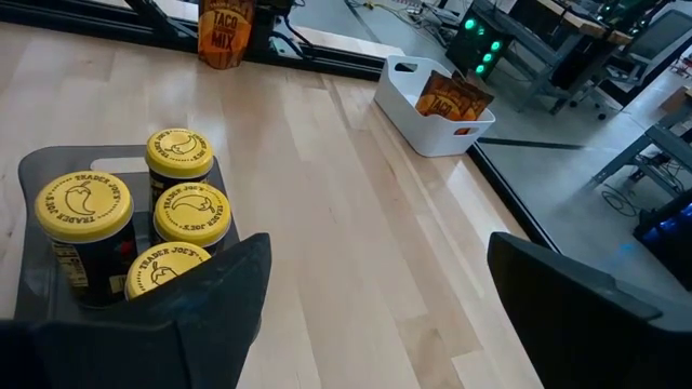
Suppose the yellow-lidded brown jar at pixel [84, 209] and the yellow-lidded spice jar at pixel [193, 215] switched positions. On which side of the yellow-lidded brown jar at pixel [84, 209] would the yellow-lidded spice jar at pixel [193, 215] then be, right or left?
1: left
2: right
1
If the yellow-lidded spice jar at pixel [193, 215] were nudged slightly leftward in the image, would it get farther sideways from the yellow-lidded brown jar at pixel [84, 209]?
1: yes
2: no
2
